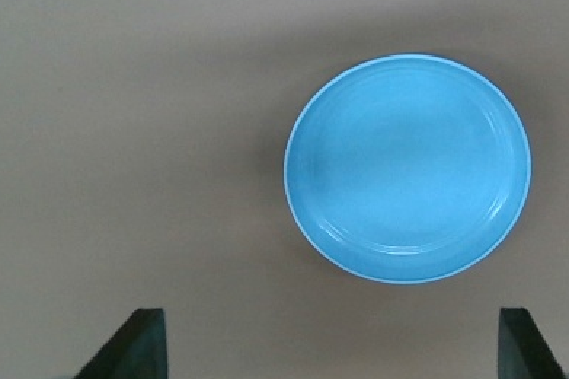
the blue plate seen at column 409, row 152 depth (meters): 0.466
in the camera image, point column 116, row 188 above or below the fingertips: above
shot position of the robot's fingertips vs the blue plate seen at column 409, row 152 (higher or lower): lower
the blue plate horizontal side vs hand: right
